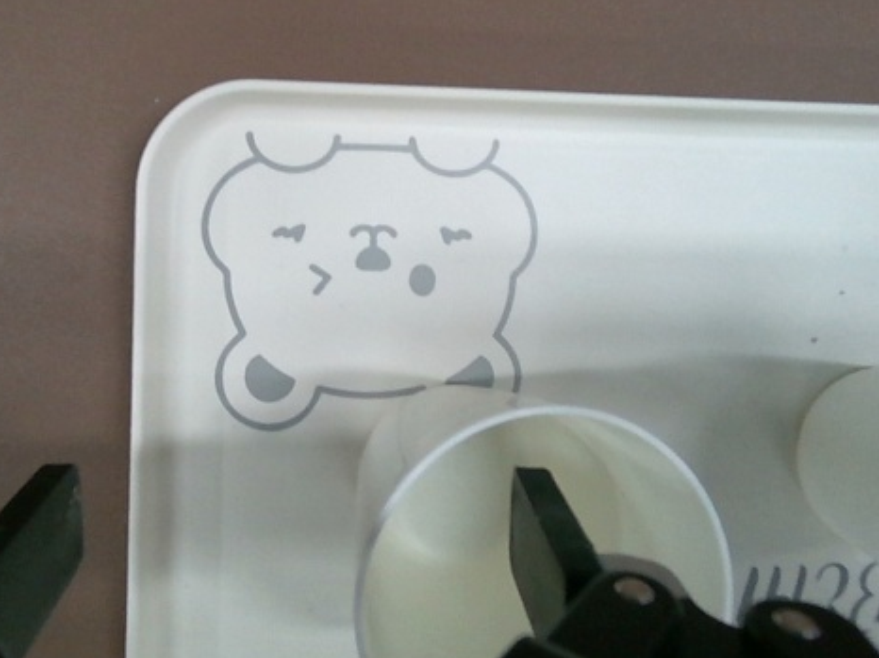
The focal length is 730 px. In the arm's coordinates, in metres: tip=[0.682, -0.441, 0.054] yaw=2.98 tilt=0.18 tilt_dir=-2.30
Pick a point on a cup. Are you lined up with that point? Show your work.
Cup: pixel (438, 598)
Going straight down, the gripper lands at: (290, 449)
Error right in the picture ~ 0.041 m
Error up in the picture ~ -0.043 m
Picture right, in the arm's axes = (cos(yaw), sin(yaw)) = (cos(2.98), sin(2.98)) = (-0.987, 0.161)
Picture up, in the arm's axes = (-sin(yaw), cos(yaw)) = (-0.161, -0.987)
Move = error right * picture right + error up * picture up = 0.041 * (-0.987, 0.161) + (-0.043) * (-0.161, -0.987) = (-0.034, 0.049) m
Goal = tip + move = (0.682, -0.441) + (-0.034, 0.049) = (0.648, -0.392) m
Length of the move = sqrt((-0.034)**2 + 0.049**2) = 0.060 m
Lined up (within 0.02 m)? 0.060 >= 0.02, so no
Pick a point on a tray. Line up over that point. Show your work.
Tray: pixel (672, 264)
Going straight down, the gripper lands at: (290, 449)
Error right in the picture ~ 0.122 m
Error up in the picture ~ 0.052 m
Picture right, in the arm's axes = (cos(yaw), sin(yaw)) = (cos(2.98), sin(2.98)) = (-0.987, 0.161)
Picture up, in the arm's axes = (-sin(yaw), cos(yaw)) = (-0.161, -0.987)
Move = error right * picture right + error up * picture up = 0.122 * (-0.987, 0.161) + 0.052 * (-0.161, -0.987) = (-0.129, -0.032) m
Goal = tip + move = (0.682, -0.441) + (-0.129, -0.032) = (0.553, -0.473) m
Length of the move = sqrt((-0.129)**2 + (-0.032)**2) = 0.133 m
Lined up before moving (within 0.02 m)? 0.133 >= 0.02, so no
